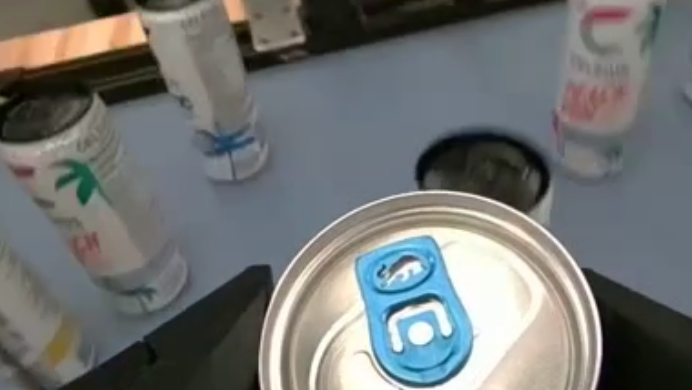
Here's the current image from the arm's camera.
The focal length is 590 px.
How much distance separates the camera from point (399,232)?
0.101 metres
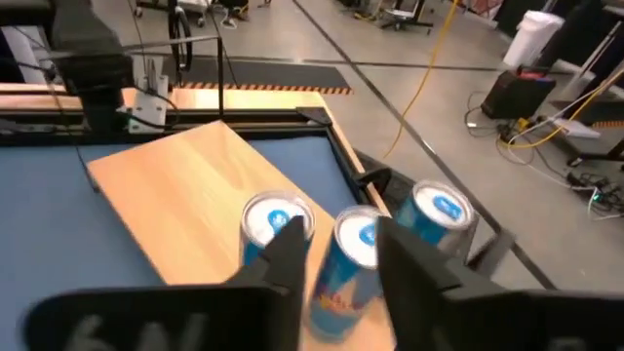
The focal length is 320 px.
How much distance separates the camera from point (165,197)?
0.379 metres
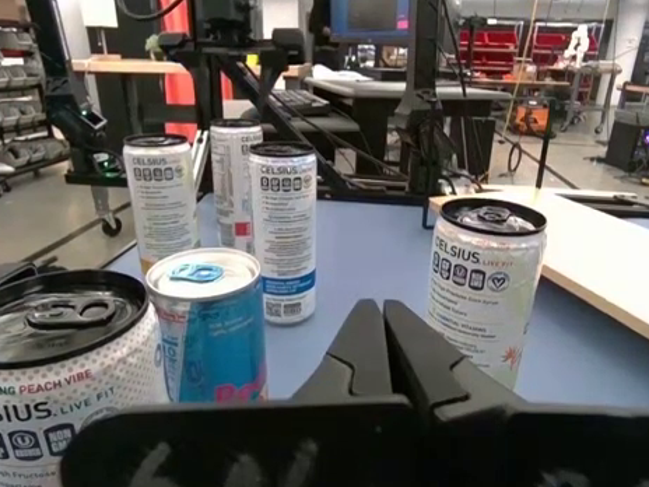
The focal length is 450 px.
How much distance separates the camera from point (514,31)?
3.963 metres
